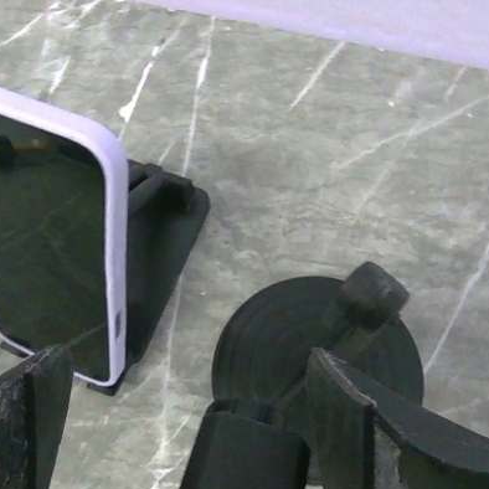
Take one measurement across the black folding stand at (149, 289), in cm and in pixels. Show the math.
Physical span ≈ 11.0 cm
Endpoints: (136, 363), (171, 174)
Span in the image = √((171 − 136)² + (363 − 174)²) = 192 px
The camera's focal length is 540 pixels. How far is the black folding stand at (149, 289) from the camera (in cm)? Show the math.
Depth = focal length × physical span ÷ span in the image = 540 × 11.0 ÷ 192 = 30.9 cm
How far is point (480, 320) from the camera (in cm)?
30.0
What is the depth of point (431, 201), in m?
0.32
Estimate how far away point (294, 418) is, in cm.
27.5
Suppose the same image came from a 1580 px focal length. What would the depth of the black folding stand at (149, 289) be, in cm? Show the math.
Depth = focal length × physical span ÷ span in the image = 1580 × 11.0 ÷ 192 = 90.5 cm
